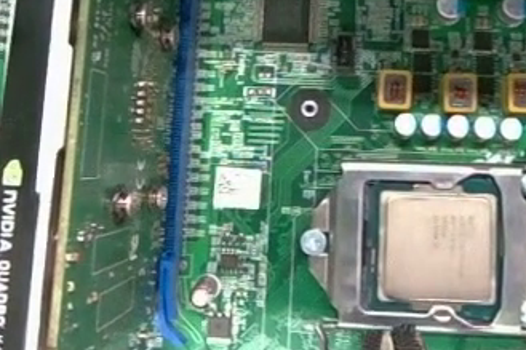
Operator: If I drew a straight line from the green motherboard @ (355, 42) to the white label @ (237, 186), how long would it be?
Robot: ~5.4 cm.
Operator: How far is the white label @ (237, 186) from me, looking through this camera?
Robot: ~18.1 cm.
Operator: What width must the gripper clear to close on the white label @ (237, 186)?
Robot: ~1.3 cm.
